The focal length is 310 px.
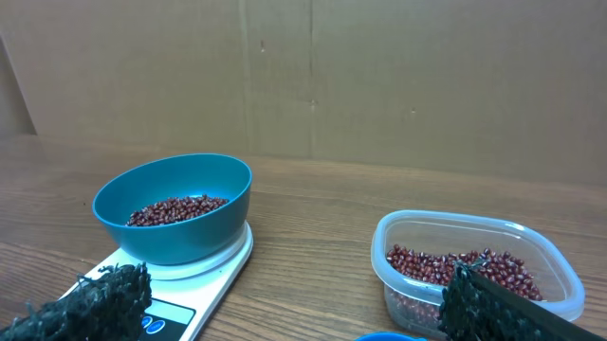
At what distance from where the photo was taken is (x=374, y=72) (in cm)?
55.7

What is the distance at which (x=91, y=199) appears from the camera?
52.5 centimetres

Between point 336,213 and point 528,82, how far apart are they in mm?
381

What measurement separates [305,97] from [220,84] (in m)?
0.188

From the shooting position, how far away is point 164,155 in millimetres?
696

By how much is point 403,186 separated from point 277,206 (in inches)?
8.82

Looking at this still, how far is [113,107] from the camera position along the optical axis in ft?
2.463

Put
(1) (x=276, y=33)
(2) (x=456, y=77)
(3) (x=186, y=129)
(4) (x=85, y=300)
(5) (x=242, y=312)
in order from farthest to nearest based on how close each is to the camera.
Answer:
1. (3) (x=186, y=129)
2. (1) (x=276, y=33)
3. (2) (x=456, y=77)
4. (5) (x=242, y=312)
5. (4) (x=85, y=300)

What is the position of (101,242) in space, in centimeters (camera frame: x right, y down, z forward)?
(-27.2, 10.0, 41.5)

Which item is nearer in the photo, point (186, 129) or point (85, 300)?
point (85, 300)

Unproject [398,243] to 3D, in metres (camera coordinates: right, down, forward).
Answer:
(0.107, 0.082, 0.336)

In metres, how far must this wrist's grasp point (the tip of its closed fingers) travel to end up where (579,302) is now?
0.245

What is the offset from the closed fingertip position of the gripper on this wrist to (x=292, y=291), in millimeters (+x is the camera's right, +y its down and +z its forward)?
(-9, 97, 235)

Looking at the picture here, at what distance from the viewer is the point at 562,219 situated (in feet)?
1.421

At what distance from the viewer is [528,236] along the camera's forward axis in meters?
0.291

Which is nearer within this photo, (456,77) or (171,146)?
(456,77)

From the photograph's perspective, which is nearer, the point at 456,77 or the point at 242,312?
the point at 242,312

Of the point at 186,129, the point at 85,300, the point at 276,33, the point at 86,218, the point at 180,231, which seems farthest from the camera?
the point at 186,129

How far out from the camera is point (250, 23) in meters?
0.582

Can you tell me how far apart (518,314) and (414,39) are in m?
0.537

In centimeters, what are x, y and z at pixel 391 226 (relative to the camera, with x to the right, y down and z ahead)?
(9.5, 6.1, 32.2)

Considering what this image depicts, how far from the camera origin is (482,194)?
0.503 meters

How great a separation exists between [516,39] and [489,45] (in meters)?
0.037

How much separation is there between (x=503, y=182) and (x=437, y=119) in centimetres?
15.8

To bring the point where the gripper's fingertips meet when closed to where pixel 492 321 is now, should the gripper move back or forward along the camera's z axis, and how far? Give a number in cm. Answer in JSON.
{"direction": "back", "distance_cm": 2.0}

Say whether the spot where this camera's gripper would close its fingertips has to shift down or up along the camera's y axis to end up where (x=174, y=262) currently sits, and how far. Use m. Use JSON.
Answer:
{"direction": "down", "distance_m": 0.057}

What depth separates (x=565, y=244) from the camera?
38.5 centimetres
